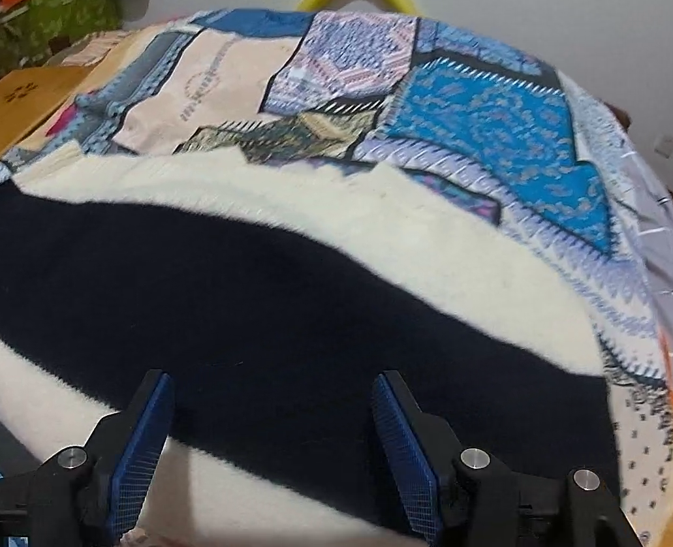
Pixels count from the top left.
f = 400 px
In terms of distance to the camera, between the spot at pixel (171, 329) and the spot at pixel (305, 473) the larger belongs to the spot at pixel (171, 329).
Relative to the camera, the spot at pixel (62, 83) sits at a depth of 575 mm.
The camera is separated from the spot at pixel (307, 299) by 159 mm.
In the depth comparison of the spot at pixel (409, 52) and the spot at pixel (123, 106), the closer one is the spot at pixel (123, 106).
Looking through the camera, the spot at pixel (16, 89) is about 573 mm away.
